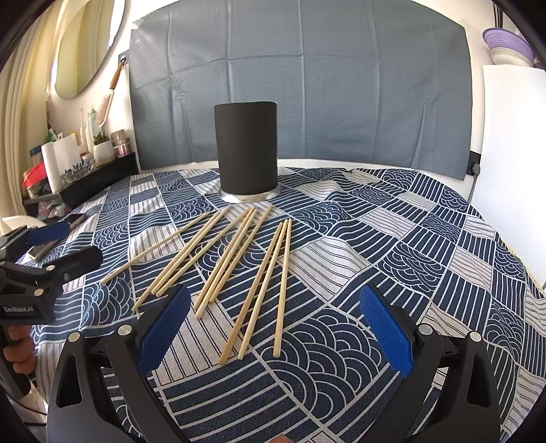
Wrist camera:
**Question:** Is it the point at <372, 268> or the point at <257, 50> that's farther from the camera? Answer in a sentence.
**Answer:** Of the point at <372, 268> and the point at <257, 50>, the one sitting further away is the point at <257, 50>.

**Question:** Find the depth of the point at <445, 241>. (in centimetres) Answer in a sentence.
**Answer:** In camera coordinates, the point at <445, 241> has a depth of 22.9 cm.

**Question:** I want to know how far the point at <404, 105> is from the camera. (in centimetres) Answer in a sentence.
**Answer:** Measured from the camera, the point at <404, 105> is 43.7 cm away.

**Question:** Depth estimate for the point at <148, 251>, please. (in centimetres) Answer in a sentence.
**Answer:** Seen from the camera, the point at <148, 251> lies at a depth of 22.3 cm.

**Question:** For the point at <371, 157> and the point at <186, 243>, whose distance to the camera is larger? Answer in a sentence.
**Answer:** For the point at <371, 157> versus the point at <186, 243>, the deeper object is the point at <371, 157>.

